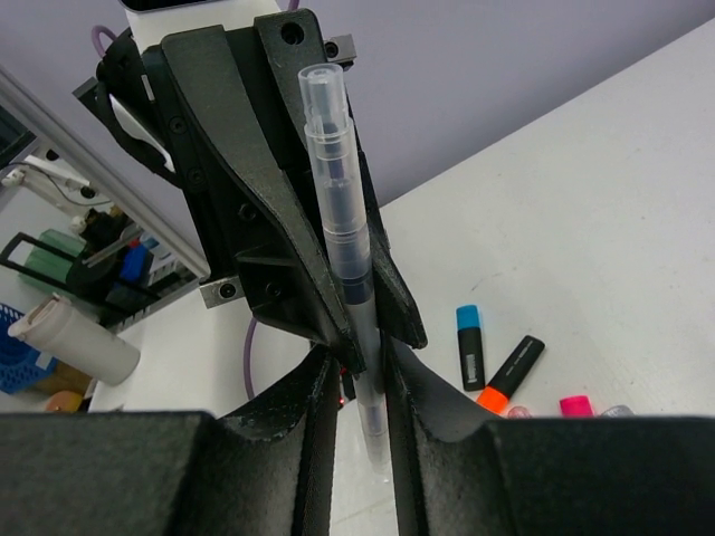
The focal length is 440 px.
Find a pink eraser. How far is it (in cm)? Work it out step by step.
Position in the image: (574, 407)
Endpoints: (561, 406), (591, 406)
Apparent size = 591 - 561 = 30 px
Physical size ≈ 2.6 cm
Distance = focal length * physical size / apparent size = 440 * 2.6 / 30 = 38.1 cm
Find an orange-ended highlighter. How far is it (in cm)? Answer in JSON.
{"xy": [495, 396], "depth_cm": 44.3}
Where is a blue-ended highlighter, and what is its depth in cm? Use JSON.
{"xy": [467, 315], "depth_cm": 52.0}
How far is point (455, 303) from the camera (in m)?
0.561
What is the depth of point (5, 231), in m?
2.609
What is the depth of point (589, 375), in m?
0.426
